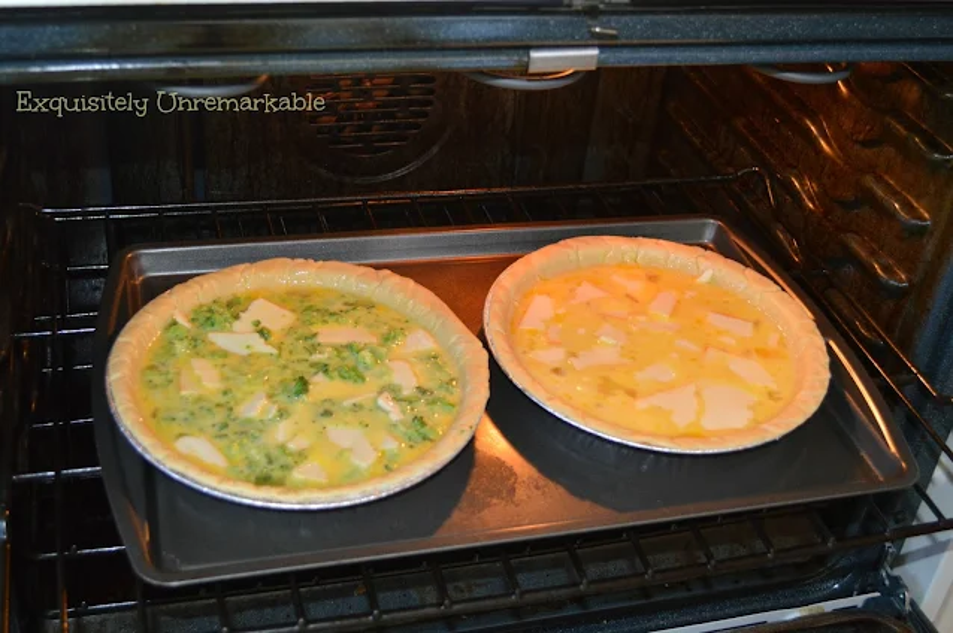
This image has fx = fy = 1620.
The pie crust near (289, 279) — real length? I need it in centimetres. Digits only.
24.5

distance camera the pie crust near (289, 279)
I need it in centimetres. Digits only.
111.3

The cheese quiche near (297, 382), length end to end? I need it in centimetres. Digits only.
24.1

